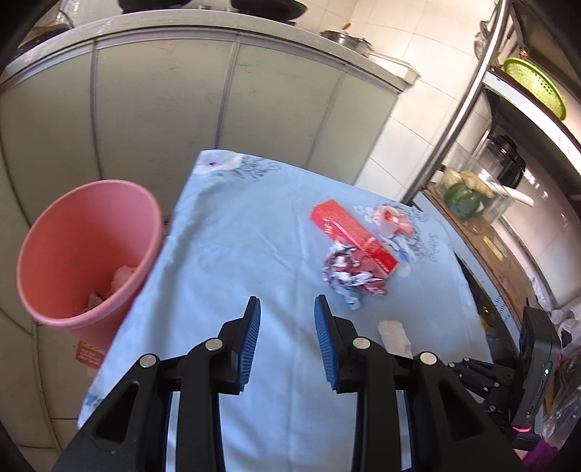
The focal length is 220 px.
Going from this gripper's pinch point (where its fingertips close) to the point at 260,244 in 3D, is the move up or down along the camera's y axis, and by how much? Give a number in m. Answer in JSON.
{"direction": "up", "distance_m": 0.037}

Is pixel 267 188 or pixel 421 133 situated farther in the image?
pixel 421 133

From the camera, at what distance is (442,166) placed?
1.458 feet

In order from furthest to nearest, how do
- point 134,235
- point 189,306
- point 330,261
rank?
1. point 134,235
2. point 330,261
3. point 189,306

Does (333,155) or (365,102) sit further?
(333,155)

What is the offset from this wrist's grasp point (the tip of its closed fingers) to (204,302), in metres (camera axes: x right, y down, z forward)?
(-0.078, 0.017, 0.062)

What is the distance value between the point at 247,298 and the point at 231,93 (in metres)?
0.601

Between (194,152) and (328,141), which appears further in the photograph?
(328,141)

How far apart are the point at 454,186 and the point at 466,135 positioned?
431 mm

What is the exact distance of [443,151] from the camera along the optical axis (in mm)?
409

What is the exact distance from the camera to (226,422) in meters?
0.128

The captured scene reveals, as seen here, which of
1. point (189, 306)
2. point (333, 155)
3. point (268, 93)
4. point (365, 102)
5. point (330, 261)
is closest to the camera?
point (189, 306)

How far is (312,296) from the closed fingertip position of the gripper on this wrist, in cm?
10.8

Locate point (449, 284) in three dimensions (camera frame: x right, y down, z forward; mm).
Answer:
(288, 67, 323)

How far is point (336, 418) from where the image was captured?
15.1 centimetres

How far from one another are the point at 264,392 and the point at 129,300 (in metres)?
0.145

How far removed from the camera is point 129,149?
48.4 centimetres

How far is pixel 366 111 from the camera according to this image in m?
0.788

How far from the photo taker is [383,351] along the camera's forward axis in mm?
70

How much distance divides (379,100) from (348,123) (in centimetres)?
19.3

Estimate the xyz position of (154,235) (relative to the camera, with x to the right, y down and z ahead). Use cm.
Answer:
(-14.1, -1.2, 20.5)

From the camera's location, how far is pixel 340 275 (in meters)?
0.222

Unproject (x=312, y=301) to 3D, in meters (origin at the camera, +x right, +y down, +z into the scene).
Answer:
(0.025, 0.057, 0.231)

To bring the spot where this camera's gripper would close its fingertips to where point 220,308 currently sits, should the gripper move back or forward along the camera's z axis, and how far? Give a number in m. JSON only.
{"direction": "forward", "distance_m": 0.064}

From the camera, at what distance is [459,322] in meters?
0.270

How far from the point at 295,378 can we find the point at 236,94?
0.686m

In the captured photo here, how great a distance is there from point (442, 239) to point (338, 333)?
43.9cm
